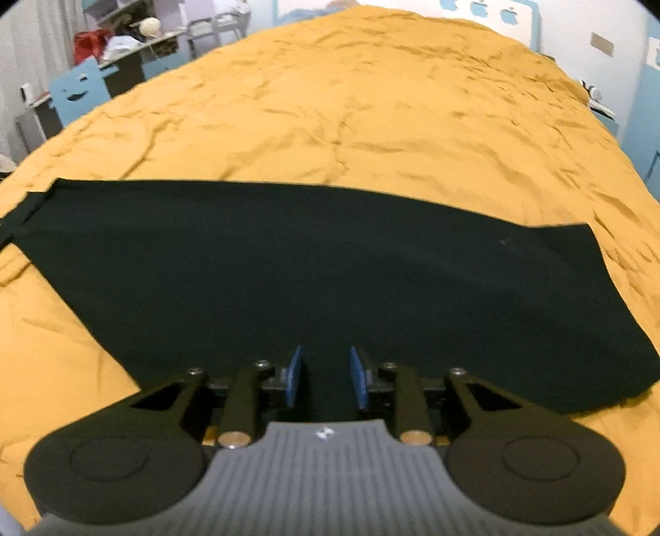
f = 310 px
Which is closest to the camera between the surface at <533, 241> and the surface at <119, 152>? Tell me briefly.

the surface at <533, 241>

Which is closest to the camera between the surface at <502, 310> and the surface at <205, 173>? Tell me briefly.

the surface at <502, 310>

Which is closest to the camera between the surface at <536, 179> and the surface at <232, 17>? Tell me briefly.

the surface at <536, 179>

